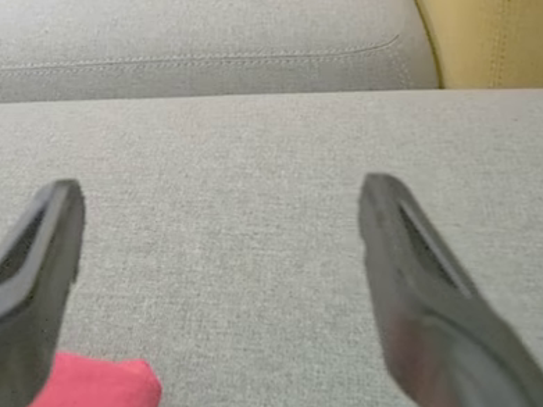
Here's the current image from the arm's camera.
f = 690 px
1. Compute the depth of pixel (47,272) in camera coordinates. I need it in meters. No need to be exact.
0.09
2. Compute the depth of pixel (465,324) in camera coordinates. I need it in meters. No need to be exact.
0.08
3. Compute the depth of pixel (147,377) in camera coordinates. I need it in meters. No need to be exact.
0.24
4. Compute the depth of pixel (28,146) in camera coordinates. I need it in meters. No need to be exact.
0.42
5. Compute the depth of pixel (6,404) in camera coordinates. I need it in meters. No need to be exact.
0.08
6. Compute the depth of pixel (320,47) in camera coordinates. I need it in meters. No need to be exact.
0.63
